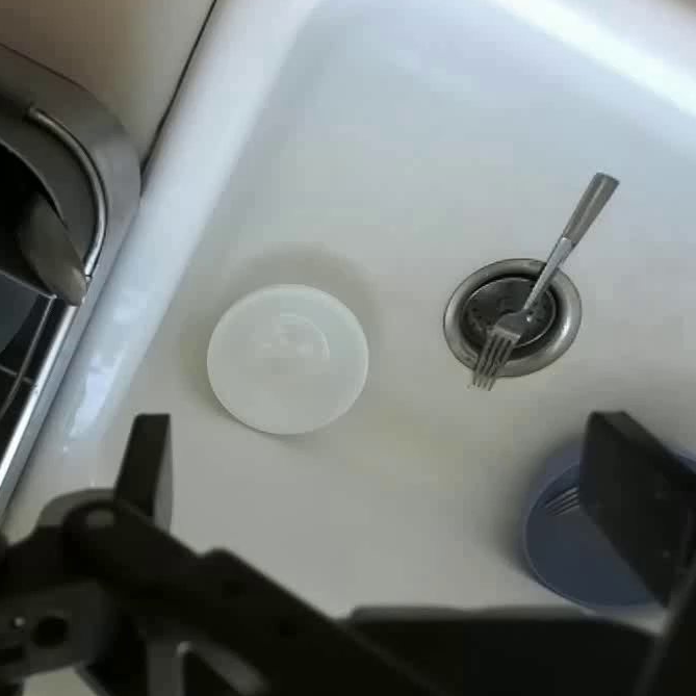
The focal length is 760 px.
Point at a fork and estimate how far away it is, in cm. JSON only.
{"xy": [542, 277], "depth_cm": 64.0}
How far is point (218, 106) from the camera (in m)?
0.410
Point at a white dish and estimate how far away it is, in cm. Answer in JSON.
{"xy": [287, 359], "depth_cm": 65.4}
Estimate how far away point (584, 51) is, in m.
0.469
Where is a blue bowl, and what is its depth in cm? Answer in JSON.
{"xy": [562, 547], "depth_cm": 68.8}
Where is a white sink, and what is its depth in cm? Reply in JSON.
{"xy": [395, 215], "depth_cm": 62.7}
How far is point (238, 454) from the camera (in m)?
0.713
